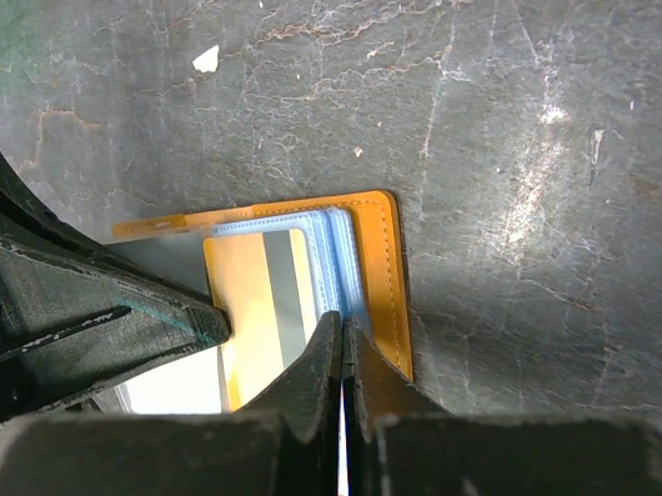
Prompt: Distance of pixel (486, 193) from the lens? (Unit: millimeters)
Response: Somewhere near 122 mm.

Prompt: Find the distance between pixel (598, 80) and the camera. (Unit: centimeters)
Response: Pixel (598, 80) sits about 10.2 cm away.

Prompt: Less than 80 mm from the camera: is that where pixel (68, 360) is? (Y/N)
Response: N

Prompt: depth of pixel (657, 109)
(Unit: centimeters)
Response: Its depth is about 9.6 cm.

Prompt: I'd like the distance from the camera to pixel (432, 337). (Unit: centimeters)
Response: Looks like 13.9 cm.

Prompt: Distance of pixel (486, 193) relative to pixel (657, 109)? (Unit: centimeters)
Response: Looks like 4.0 cm.

